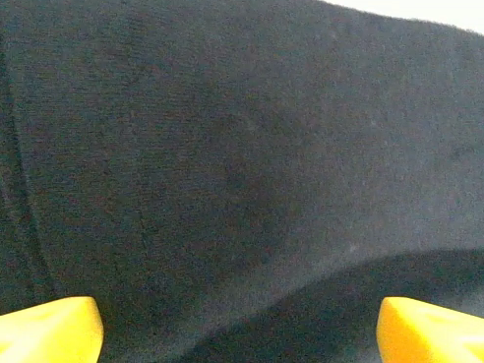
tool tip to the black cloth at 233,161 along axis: 29mm.
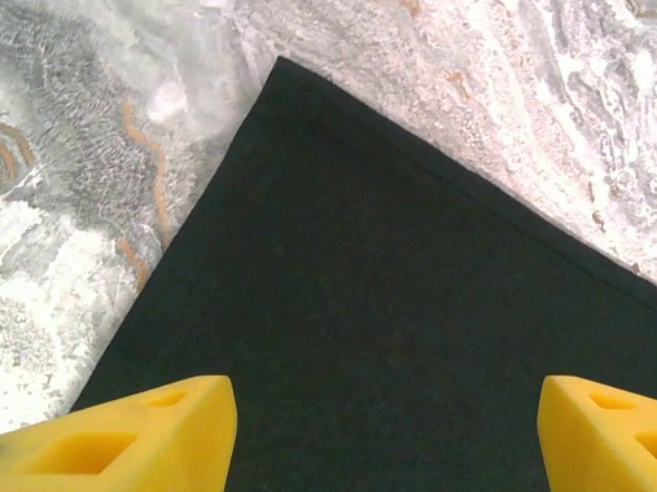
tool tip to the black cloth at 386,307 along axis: 94mm.
